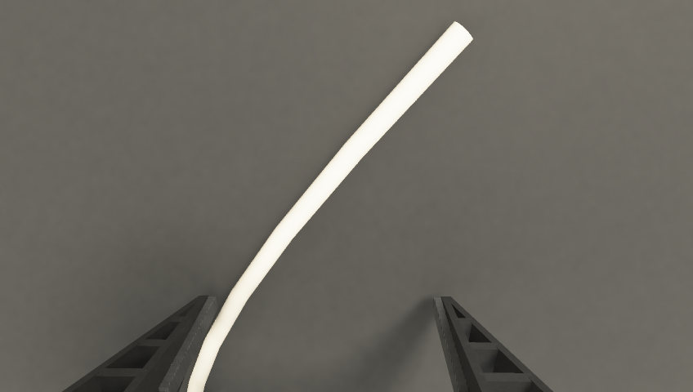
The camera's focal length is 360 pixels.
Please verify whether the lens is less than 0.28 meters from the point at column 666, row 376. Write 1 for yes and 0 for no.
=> 1
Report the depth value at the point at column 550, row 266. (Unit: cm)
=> Approximately 9.7 centimeters.
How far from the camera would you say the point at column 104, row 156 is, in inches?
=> Depth: 3.3 inches.
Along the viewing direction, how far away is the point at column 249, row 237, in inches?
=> Around 3.7 inches.
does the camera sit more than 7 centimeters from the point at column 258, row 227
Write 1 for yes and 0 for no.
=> 1
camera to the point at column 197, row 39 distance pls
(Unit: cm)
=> It's about 7.3 centimeters away.
